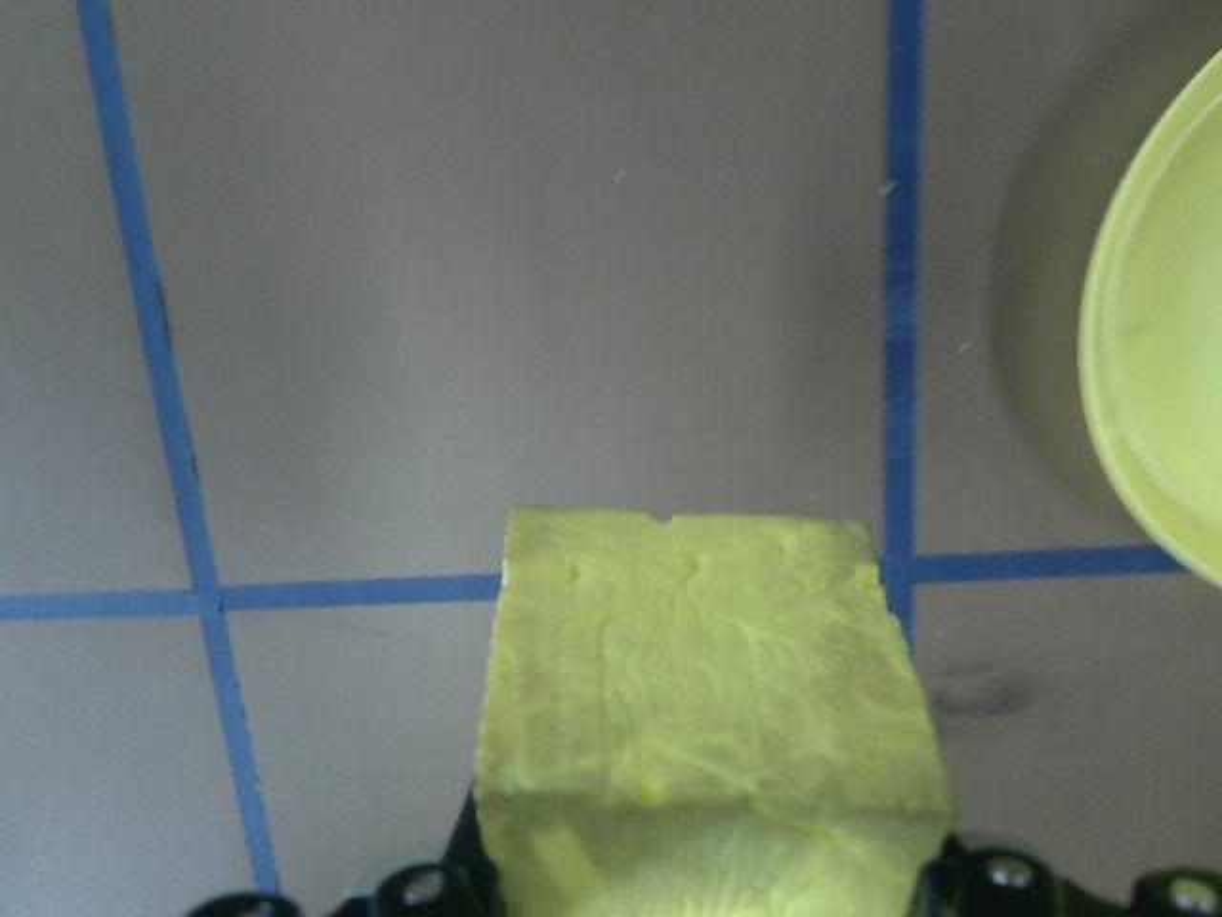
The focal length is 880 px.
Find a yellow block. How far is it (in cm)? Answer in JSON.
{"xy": [707, 705], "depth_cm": 12.0}
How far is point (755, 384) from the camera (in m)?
0.28
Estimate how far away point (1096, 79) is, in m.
0.25
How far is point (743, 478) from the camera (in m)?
0.29
